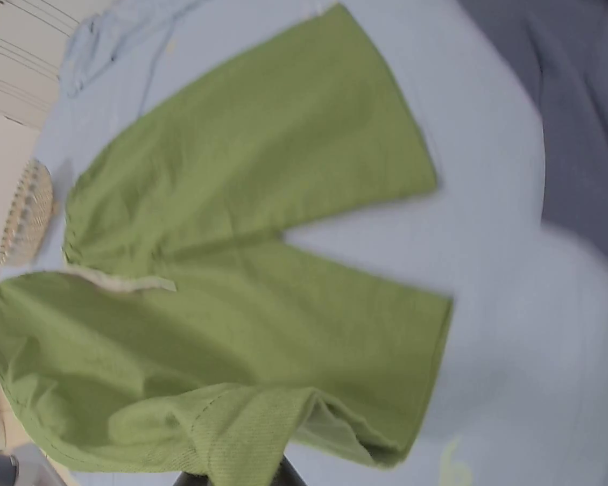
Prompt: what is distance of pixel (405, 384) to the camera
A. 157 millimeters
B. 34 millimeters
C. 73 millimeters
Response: A

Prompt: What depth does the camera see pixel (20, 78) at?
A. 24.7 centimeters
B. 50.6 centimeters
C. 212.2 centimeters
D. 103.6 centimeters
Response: D

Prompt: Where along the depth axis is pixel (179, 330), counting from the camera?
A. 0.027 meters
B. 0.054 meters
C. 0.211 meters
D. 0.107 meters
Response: C

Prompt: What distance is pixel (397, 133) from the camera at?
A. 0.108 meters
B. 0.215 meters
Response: B

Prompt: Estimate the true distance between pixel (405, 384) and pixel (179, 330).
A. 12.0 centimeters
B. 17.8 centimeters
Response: B

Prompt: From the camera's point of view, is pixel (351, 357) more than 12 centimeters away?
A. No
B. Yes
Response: B

